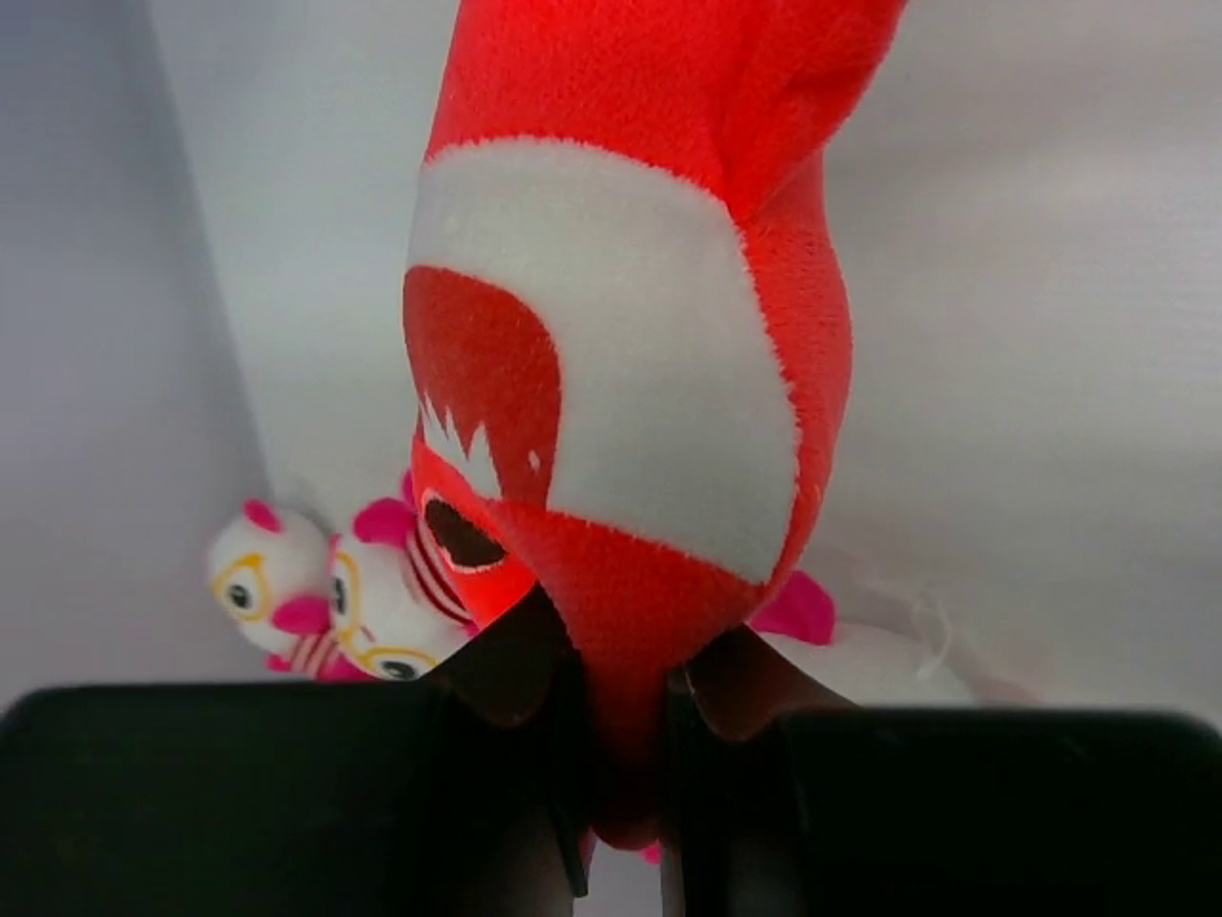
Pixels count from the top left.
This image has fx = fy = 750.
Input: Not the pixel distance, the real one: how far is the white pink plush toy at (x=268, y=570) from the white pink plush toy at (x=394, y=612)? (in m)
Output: around 0.163m
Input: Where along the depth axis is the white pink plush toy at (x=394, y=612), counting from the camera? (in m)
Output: around 0.444m
